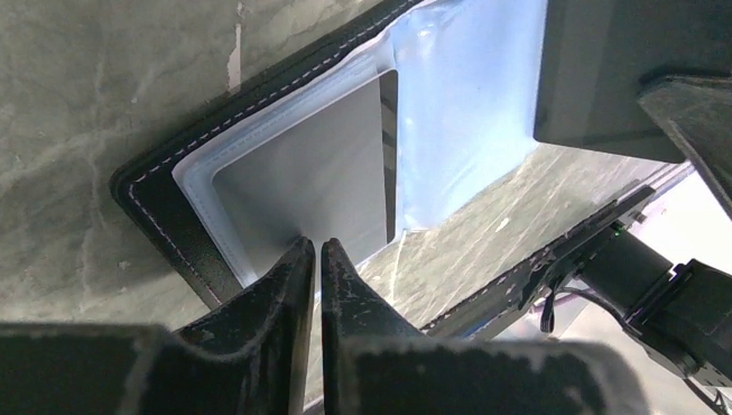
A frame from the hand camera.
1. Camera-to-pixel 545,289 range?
I'd estimate 0.450 metres.
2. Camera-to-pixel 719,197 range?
I'd estimate 0.172 metres.
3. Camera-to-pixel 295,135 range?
I'd estimate 0.118 metres.
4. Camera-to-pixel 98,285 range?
I'd estimate 0.116 metres.
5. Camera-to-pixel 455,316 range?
I'd estimate 0.353 metres.
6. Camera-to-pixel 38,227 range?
I'd estimate 0.096 metres.
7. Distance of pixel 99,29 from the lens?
About 0.080 metres from the camera.
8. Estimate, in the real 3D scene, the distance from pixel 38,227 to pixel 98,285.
About 0.026 metres, straight-line.
